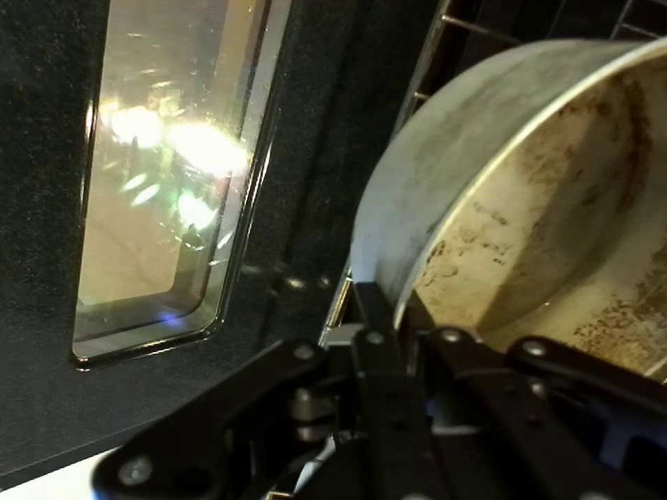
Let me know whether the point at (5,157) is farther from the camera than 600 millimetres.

No.

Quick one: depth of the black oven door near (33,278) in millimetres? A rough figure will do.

307 millimetres.

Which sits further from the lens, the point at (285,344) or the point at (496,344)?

The point at (496,344).

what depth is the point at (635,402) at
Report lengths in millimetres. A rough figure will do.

105 millimetres.

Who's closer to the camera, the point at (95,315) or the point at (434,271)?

The point at (434,271).

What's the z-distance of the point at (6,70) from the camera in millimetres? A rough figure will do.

246 millimetres.

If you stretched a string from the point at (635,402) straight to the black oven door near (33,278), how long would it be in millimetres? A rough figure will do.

320 millimetres.

